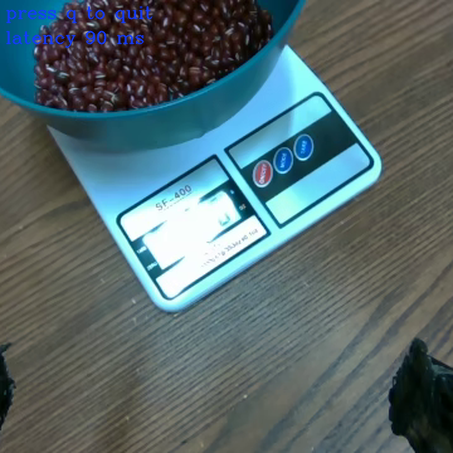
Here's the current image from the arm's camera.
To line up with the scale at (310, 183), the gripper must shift right.
